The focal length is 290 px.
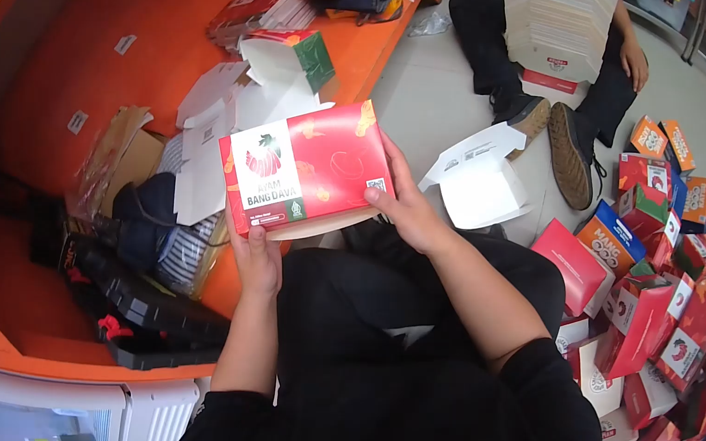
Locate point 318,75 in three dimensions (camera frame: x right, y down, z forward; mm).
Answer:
(-59, -270, 480)

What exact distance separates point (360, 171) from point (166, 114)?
3.070 feet

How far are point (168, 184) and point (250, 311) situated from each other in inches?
15.99

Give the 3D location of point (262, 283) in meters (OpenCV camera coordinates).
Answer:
(-0.103, 0.073, 0.312)

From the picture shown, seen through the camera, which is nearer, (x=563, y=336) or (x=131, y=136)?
(x=563, y=336)

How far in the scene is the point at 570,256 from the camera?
425mm

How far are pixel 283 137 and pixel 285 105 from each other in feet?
0.963

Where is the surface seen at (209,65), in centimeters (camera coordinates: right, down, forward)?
(-51.9, -57.1, 83.9)

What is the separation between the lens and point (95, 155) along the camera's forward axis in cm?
59.9

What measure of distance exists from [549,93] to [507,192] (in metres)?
0.334

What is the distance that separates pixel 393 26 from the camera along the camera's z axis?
26.30 inches

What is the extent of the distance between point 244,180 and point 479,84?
74.8 cm

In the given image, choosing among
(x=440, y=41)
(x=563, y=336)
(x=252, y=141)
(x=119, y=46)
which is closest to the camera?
(x=252, y=141)

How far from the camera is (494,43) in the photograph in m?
0.638

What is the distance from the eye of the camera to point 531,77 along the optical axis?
655mm

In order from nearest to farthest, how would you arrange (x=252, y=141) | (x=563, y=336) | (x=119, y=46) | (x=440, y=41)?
(x=252, y=141) < (x=563, y=336) < (x=119, y=46) < (x=440, y=41)

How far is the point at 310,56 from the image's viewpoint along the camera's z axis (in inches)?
17.56

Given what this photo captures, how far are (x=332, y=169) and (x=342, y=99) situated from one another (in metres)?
0.402

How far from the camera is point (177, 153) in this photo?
2.002ft

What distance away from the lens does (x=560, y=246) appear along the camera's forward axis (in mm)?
439

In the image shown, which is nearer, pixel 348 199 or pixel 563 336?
pixel 348 199

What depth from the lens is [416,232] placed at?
287mm

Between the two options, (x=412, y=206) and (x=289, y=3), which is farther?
(x=289, y=3)
